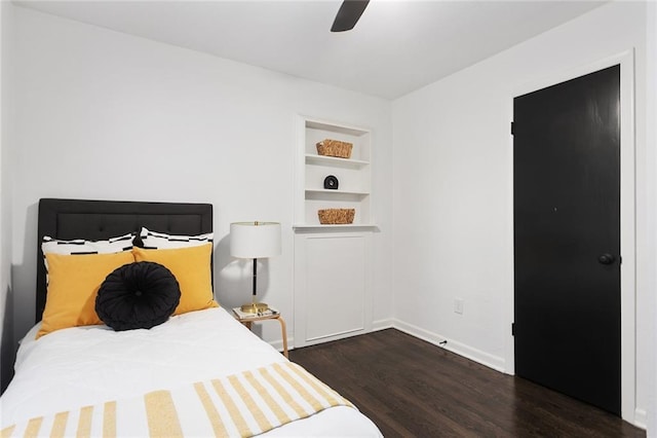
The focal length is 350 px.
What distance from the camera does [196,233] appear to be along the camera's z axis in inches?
109

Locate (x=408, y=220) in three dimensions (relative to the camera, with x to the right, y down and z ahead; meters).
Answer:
(0.88, 0.02, 3.81)

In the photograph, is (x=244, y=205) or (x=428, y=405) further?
(x=244, y=205)

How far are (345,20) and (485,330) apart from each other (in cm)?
264

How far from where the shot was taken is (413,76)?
3371 mm

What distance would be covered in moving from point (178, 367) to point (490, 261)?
254 cm

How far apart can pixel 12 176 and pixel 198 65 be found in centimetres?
154

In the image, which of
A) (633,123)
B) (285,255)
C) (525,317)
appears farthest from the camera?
(285,255)

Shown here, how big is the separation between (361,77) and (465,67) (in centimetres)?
95

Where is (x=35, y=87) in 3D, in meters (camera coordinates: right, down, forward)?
(-1.97, -0.88, 2.32)

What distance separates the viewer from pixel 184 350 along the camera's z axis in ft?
5.27

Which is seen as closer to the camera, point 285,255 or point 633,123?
point 633,123

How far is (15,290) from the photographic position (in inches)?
89.6

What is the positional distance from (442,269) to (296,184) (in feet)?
5.45

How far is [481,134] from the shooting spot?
3012mm

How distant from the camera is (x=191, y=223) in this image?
2.76m

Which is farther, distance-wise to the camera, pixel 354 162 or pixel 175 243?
pixel 354 162

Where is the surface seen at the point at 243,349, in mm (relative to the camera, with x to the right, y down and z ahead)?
(-396, 608, 1616)

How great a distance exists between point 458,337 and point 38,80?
3.86 meters

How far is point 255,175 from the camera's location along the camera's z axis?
314cm

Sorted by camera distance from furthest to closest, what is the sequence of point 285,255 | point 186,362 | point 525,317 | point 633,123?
1. point 285,255
2. point 525,317
3. point 633,123
4. point 186,362

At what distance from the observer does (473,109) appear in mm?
3092

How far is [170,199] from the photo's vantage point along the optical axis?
2.76 m
